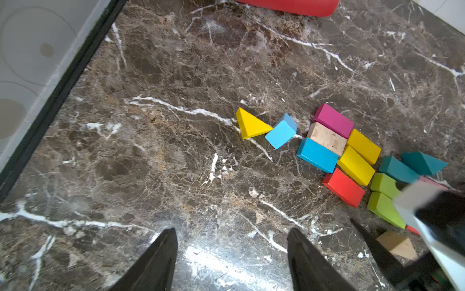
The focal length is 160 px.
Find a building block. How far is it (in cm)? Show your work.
Pixel: (327, 137)
Edge pixels: (309, 128), (344, 148)
Span in pixels = sqrt((344 - 309)^2 + (148 - 128)^2) = 40 px
Real span ≈ 6.6 cm
Distance from the camera = focal length * real span / span in pixels = 160 * 6.6 / 40 = 26.4 cm
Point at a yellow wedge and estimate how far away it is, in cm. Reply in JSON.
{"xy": [251, 123], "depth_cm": 23.1}
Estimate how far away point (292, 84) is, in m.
0.279
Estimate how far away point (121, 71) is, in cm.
24.2
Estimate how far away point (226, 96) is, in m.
0.260
